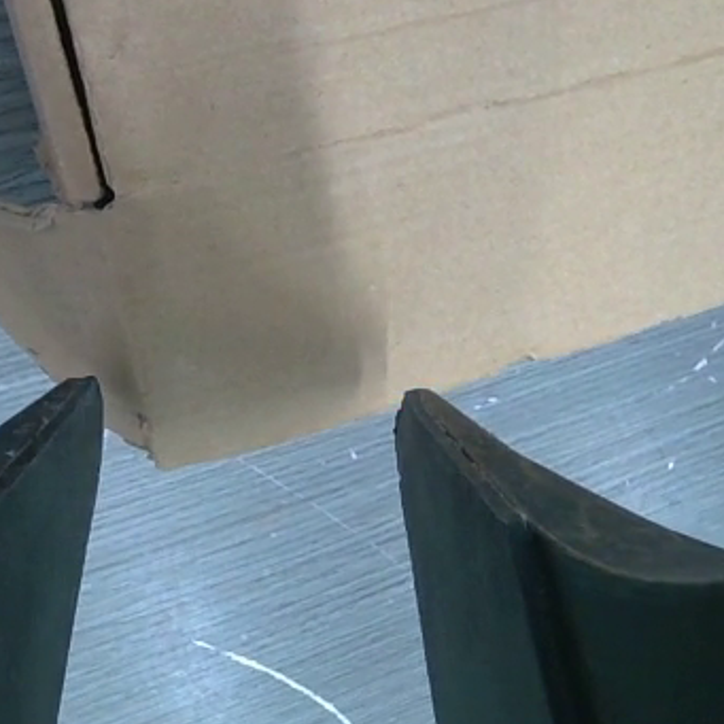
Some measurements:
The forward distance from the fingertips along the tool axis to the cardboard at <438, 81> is 31 mm.
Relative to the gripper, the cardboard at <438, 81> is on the right.
